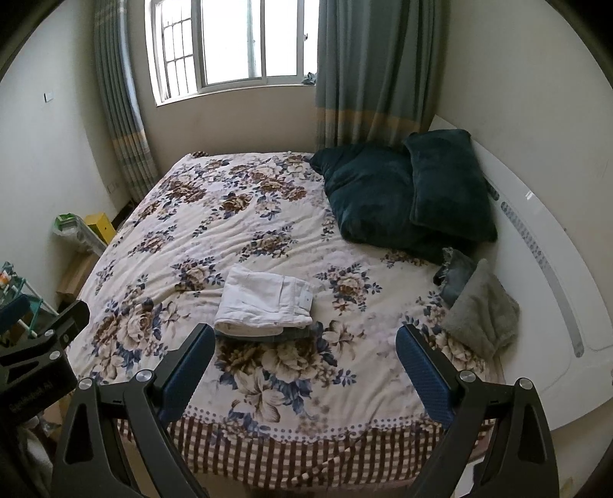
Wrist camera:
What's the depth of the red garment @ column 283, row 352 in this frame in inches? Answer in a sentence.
I can't spot any red garment.

